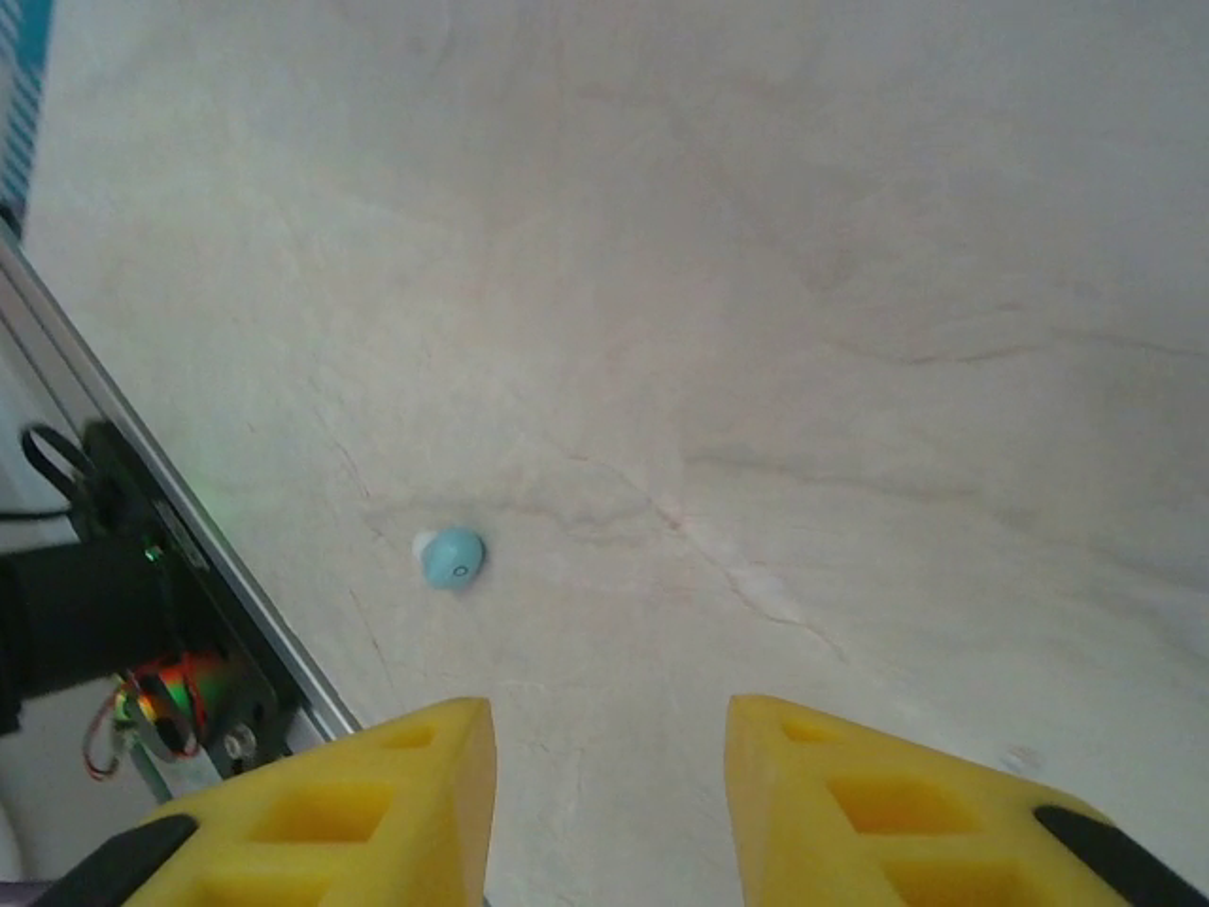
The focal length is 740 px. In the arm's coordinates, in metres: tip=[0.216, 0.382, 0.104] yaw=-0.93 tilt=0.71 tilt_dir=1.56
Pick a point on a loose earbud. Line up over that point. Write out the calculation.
Loose earbud: pixel (450, 558)
Spot straight below the gripper: (831, 593)
Offset right in the image ≈ -0.111 m
Offset up in the image ≈ -0.001 m
Image right, in the arm's axes = (cos(yaw), sin(yaw)) = (cos(-0.93), sin(-0.93)) = (0.598, -0.802)
Image up, in the arm's axes = (-sin(yaw), cos(yaw)) = (0.802, 0.598)
Move = offset right * image right + offset up * image up = -0.111 * (0.598, -0.802) + (-0.001) * (0.802, 0.598) = (-0.067, 0.088) m
Target = tip + move = (0.216, 0.382) + (-0.067, 0.088) = (0.149, 0.470) m
Length of the move = sqrt((-0.067)^2 + 0.088^2) = 0.111 m
Lined up before moving (within 0.02 m)? 0.111 >= 0.02, so no
